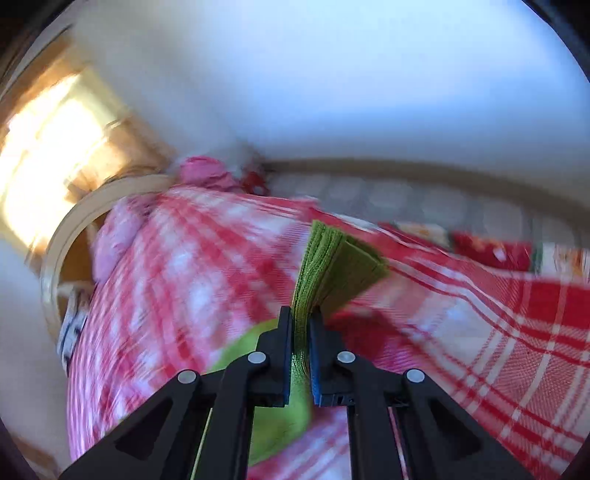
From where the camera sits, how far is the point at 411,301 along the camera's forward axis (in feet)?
0.55

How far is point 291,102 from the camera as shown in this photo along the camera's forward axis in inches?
44.90

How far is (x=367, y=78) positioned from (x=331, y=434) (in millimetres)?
1199

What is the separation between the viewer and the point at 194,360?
0.818ft

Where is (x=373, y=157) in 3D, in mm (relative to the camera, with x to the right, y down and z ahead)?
(454, -570, 1206)

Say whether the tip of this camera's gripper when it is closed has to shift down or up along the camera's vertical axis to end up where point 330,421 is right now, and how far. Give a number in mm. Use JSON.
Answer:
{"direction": "down", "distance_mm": 92}

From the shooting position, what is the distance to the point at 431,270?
7.12 inches

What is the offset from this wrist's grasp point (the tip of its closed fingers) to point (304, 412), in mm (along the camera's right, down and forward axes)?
(4, 87, 16)

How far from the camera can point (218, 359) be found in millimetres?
228

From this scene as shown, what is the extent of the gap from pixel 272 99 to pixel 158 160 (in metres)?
0.91

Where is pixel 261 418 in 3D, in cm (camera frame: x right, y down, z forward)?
(-2.9, 13.7, 15.1)

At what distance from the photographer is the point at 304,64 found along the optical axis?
0.87 m

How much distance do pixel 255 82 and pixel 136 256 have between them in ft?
3.92

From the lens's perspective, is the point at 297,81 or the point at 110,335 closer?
the point at 110,335

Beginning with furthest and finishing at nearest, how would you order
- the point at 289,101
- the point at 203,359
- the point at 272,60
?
1. the point at 289,101
2. the point at 272,60
3. the point at 203,359

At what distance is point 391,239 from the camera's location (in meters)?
0.23

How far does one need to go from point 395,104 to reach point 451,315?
1080mm

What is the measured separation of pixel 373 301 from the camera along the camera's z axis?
18.4cm

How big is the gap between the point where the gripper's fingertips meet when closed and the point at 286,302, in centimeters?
11.8

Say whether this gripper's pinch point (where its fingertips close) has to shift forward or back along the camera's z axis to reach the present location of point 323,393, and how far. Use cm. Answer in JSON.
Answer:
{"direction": "back", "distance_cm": 6.4}

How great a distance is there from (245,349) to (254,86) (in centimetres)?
149.1

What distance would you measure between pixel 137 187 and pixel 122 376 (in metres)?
1.35

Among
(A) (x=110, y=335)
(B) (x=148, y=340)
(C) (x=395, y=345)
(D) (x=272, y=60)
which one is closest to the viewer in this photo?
(C) (x=395, y=345)

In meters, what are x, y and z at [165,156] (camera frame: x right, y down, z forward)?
(-0.961, -0.707, 1.340)

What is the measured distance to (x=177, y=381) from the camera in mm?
61

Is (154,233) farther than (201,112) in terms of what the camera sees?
No

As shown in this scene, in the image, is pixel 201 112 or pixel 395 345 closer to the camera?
pixel 395 345
